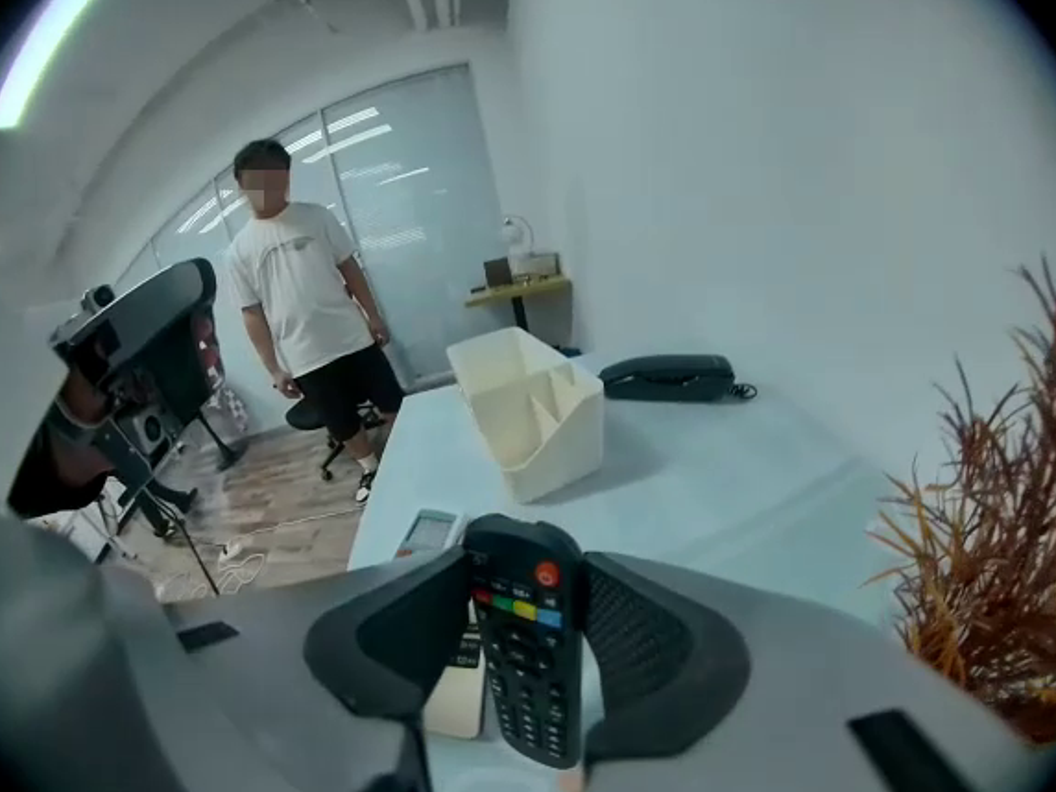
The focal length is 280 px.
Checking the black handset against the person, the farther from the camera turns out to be the person.
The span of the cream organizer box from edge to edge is 14 cm.
